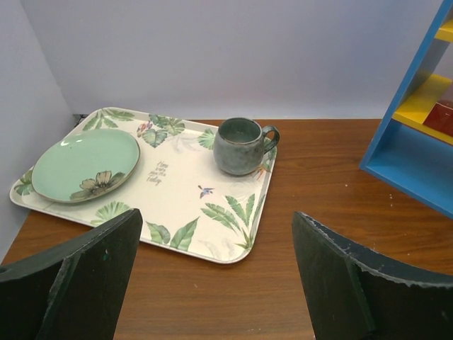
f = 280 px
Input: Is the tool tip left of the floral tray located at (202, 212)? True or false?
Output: False
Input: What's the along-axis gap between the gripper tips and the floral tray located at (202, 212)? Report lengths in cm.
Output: 18.8 cm
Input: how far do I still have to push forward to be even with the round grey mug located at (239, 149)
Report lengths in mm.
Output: 266 mm
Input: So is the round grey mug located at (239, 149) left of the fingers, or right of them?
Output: Right
